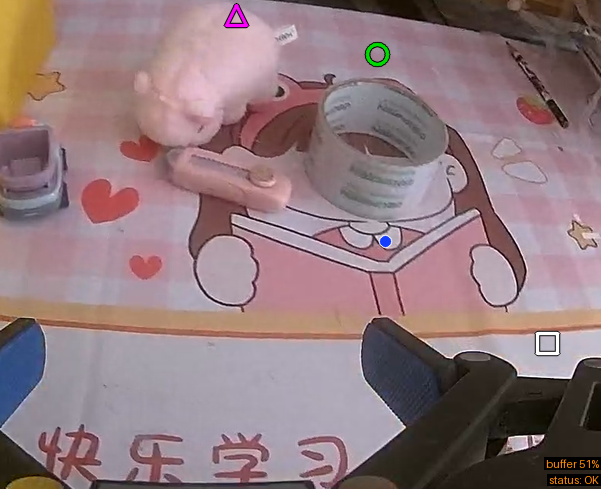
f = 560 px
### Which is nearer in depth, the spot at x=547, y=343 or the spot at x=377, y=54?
the spot at x=547, y=343

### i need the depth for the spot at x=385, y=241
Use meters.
around 0.331 m

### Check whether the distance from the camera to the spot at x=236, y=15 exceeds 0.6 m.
no

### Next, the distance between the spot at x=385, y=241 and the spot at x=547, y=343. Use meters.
around 0.116 m

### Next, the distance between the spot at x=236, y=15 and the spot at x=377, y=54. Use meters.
around 0.172 m

